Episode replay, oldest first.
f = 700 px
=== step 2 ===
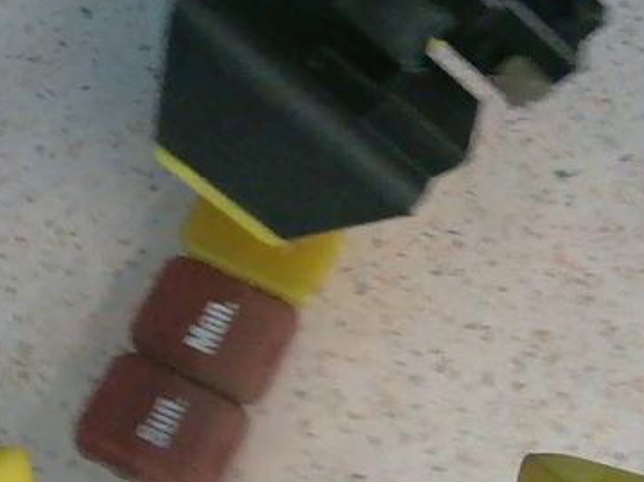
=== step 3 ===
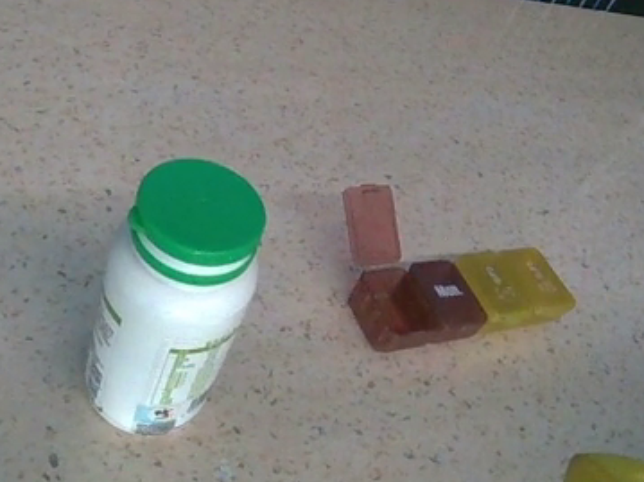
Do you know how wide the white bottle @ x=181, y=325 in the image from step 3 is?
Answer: 4.6 cm
